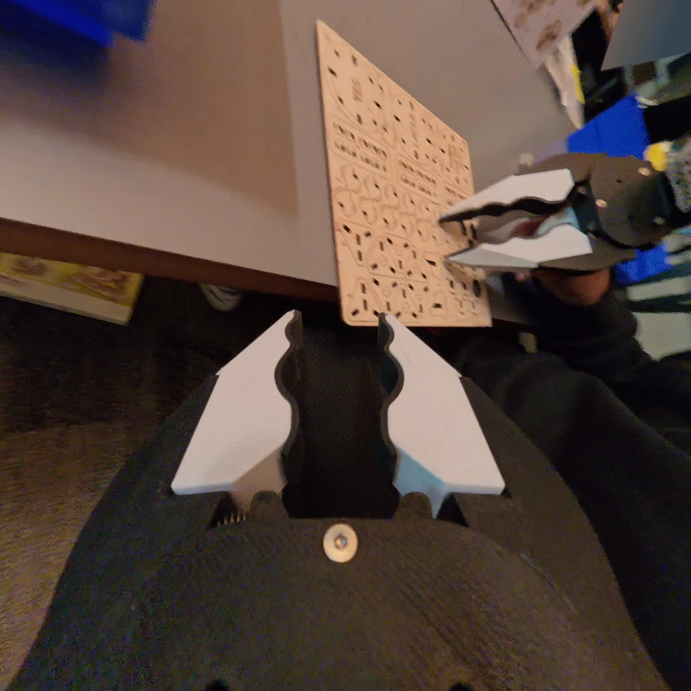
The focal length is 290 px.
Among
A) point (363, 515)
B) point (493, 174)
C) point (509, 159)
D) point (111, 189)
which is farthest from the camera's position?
point (509, 159)

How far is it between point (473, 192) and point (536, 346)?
0.762 ft

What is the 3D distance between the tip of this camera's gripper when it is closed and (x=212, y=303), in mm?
704

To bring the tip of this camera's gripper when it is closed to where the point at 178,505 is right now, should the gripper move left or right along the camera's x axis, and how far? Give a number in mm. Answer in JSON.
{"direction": "left", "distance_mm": 34}

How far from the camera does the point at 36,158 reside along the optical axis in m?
0.093

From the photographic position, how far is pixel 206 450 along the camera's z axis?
0.070 metres

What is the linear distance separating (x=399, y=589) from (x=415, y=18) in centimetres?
39.1

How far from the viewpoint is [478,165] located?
12.07 inches

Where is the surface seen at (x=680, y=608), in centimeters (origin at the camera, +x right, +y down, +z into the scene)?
(17.9, 14.1, 15.5)

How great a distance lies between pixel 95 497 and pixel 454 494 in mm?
810

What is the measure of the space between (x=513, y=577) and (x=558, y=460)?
0.233 metres

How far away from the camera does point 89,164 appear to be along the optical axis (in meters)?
0.101

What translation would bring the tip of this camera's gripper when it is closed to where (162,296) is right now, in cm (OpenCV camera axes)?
(-44.8, -10.5, 55.9)

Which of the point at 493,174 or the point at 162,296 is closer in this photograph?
the point at 493,174

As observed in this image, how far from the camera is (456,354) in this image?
0.293 m

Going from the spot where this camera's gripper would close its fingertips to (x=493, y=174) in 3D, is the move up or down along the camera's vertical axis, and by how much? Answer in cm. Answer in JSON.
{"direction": "up", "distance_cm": 18.1}

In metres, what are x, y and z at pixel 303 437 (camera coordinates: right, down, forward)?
(-0.027, 0.058, 0.182)

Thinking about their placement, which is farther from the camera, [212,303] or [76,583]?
[212,303]

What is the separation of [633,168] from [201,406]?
32.9 cm

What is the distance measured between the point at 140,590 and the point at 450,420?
0.071 metres

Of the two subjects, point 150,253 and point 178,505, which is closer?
point 178,505

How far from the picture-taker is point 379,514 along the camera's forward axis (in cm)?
21.9

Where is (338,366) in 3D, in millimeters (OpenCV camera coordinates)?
(-5, 15, 205)

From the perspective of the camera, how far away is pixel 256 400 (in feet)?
0.277

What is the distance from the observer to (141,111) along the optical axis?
4.45 inches

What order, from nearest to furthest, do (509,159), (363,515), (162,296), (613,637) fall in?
(613,637) → (363,515) → (509,159) → (162,296)

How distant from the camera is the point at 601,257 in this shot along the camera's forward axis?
21.6 centimetres
